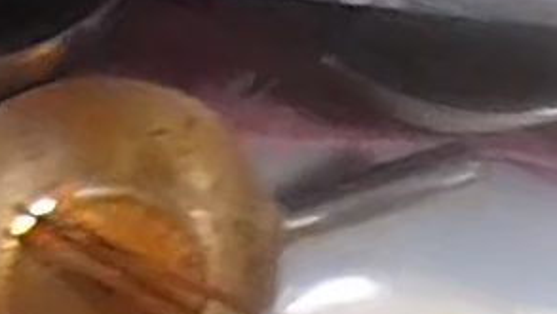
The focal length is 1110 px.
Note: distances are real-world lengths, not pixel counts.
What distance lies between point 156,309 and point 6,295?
94 mm

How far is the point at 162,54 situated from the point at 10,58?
3.85 inches

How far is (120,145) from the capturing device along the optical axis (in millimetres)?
693

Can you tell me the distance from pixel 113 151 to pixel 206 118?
0.06 metres

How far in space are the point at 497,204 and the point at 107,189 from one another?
0.816ft

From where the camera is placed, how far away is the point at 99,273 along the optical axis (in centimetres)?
66.8

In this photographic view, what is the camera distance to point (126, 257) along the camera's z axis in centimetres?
70.0

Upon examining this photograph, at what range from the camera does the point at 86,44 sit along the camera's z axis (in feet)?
2.21

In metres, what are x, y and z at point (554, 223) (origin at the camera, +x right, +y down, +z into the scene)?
(0.172, 0.042, 0.709)

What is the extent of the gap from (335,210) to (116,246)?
156 mm

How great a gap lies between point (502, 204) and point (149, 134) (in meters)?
0.23

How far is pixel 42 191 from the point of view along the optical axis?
0.70 meters

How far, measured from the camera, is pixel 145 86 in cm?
68.8

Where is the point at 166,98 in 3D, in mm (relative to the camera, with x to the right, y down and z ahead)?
(-70, -37, 687)

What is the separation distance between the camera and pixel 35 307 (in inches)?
26.03

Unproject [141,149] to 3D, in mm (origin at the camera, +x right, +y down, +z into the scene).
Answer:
(-86, -5, 692)

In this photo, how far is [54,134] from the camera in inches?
27.11

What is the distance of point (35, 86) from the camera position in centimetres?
65.4
